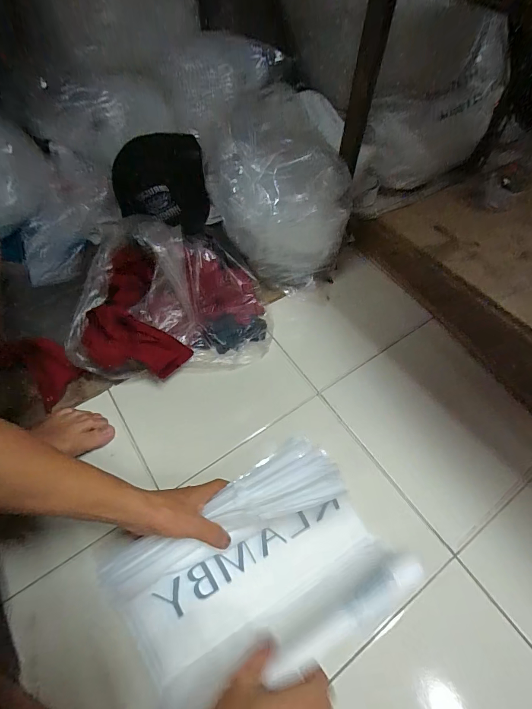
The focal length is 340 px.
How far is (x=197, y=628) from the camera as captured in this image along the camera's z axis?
41.6 cm

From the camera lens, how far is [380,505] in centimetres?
53.9

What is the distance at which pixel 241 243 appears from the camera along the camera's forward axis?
0.658 m

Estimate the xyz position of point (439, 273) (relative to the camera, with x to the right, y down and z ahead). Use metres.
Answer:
(0.404, -0.189, 0.796)

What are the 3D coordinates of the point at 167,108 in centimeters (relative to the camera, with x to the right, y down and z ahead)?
(-25.4, -63.3, 88.2)

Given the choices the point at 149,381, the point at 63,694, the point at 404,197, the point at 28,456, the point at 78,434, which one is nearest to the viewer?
the point at 28,456

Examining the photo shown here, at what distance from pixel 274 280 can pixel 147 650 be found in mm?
610

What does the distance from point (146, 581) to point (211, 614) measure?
92 millimetres

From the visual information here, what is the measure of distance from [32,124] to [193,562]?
0.915 metres

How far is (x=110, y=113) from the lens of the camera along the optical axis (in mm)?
671

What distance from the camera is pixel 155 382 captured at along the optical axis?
1.991ft

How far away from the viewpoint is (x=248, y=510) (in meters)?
0.417

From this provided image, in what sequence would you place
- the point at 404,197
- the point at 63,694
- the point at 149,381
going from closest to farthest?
the point at 63,694 < the point at 149,381 < the point at 404,197

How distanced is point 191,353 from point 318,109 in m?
0.636

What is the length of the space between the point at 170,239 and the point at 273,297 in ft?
0.789

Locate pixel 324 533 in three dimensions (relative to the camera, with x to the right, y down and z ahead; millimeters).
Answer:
(80, 246, 468)

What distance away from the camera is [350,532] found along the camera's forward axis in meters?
0.473

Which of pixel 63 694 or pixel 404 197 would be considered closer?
pixel 63 694

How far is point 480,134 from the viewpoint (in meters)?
0.876

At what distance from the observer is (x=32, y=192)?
0.712 metres

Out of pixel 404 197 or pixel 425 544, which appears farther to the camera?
pixel 404 197

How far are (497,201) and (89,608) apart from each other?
3.783ft

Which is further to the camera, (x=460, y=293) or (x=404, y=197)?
(x=404, y=197)
